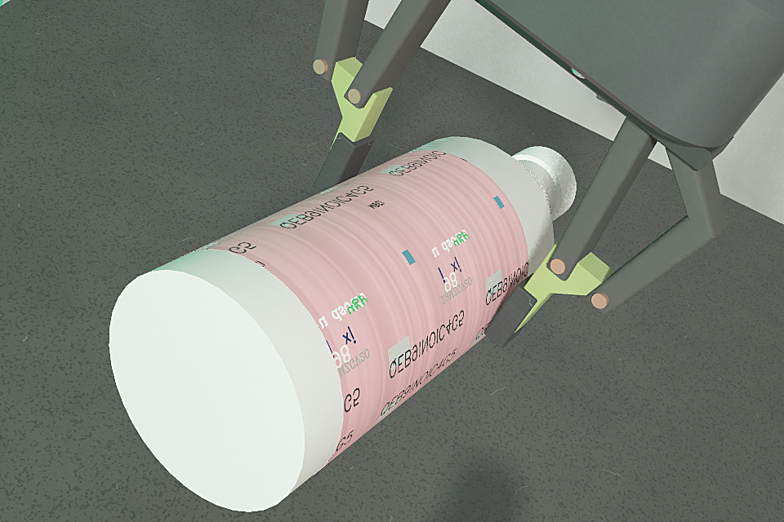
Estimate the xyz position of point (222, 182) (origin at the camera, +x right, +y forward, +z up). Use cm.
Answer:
(-8.9, 51.6, 4.2)

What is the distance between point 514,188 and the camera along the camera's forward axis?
31.4 cm

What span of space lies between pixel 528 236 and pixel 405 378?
0.075 m

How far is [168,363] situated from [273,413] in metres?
0.035

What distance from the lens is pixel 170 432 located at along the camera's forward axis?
0.844ft

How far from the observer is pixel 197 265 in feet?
0.772

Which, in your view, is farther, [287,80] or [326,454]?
[287,80]

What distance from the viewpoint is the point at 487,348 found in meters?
0.496

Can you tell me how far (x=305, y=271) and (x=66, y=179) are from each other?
27.6 cm

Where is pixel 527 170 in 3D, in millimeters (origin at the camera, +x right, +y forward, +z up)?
(46, 333, 31)

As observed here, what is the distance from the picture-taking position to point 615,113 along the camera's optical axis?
6.840 feet

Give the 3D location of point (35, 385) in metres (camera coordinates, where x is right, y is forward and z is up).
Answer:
(-0.142, 0.390, -0.050)

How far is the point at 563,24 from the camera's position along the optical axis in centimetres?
23.6

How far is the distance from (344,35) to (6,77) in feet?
0.959

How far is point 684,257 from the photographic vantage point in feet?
0.838

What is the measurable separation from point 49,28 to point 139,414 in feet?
1.207

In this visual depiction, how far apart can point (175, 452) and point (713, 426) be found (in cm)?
34.2

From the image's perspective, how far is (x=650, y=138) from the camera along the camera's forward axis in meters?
0.251

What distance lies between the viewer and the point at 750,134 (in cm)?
224.1

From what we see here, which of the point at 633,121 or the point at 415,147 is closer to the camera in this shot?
the point at 633,121
